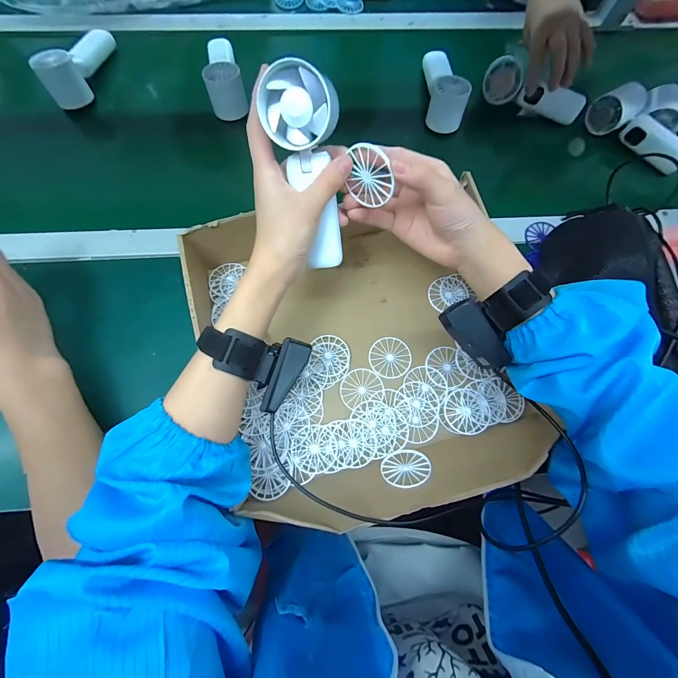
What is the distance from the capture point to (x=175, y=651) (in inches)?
7.14

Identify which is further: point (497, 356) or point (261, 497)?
point (261, 497)

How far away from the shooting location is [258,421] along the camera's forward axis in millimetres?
356

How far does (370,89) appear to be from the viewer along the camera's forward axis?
99.8 cm

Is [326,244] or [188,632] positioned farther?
[326,244]

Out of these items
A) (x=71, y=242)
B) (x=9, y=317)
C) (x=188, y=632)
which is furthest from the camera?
(x=71, y=242)

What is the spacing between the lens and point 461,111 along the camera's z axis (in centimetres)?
48.8

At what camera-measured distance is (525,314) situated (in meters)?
0.278

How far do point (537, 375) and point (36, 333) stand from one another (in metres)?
0.481

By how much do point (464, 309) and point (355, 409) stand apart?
0.531ft

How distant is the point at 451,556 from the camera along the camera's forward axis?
423 mm

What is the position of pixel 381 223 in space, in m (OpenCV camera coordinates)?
(0.042, -0.114, 0.318)

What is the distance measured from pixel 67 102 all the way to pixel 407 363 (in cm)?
64.9

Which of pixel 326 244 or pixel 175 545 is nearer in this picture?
pixel 175 545

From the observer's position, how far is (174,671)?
0.573 ft

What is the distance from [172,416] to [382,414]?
215mm

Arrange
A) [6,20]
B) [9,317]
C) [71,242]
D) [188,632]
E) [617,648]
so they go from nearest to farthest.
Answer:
1. [188,632]
2. [617,648]
3. [9,317]
4. [71,242]
5. [6,20]

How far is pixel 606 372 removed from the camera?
24.4 cm

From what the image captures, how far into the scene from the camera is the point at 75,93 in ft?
1.623

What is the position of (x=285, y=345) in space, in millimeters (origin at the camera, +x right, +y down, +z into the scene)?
(-49, 6, 293)

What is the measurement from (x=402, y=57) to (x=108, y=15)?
709 millimetres

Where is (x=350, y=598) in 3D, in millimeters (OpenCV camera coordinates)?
(12, 251, 312)

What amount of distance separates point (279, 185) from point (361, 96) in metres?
0.999
